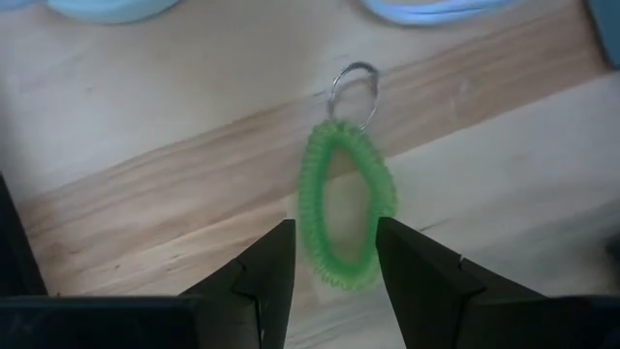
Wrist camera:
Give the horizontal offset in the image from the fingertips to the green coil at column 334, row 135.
0.2 cm left.

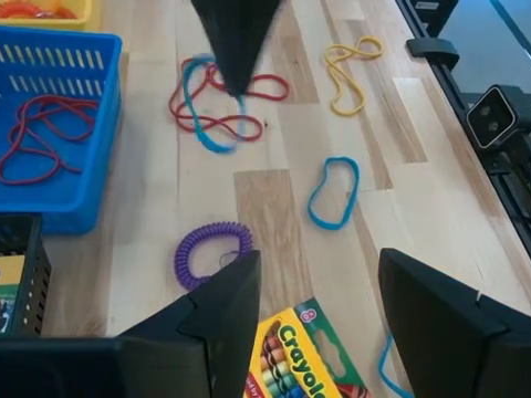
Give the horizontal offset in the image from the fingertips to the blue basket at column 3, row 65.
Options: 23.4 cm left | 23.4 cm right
23.4 cm left

